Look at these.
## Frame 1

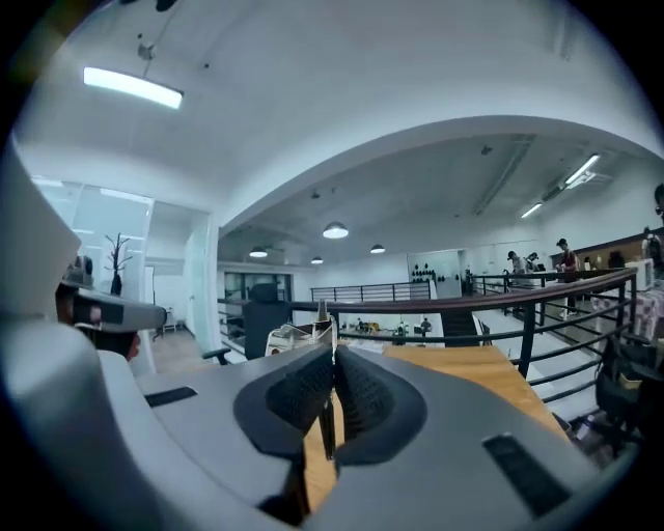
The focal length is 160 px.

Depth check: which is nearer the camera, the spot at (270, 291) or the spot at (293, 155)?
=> Checking the spot at (270, 291) against the spot at (293, 155), the one with less depth is the spot at (270, 291).
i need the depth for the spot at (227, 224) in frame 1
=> The estimated depth of the spot at (227, 224) in frame 1 from the camera is 2.80 metres.
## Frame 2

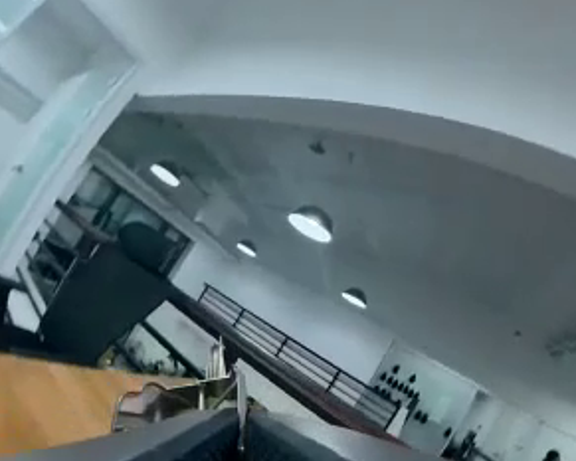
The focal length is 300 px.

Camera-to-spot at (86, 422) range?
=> The estimated depth of the spot at (86, 422) from the camera is 0.40 metres.
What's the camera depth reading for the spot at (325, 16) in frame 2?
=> Measured from the camera, the spot at (325, 16) in frame 2 is 2.46 metres away.
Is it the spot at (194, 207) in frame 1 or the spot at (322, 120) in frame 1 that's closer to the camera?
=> In the comparison between the spot at (194, 207) in frame 1 and the spot at (322, 120) in frame 1, the closer to the camera is the spot at (322, 120) in frame 1.
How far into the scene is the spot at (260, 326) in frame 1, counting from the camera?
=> The photo places the spot at (260, 326) in frame 1 at a depth of 1.29 metres.
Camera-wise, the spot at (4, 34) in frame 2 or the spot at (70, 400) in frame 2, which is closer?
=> Looking at the spot at (4, 34) in frame 2 and the spot at (70, 400) in frame 2, what sits nearer the lens is the spot at (70, 400) in frame 2.
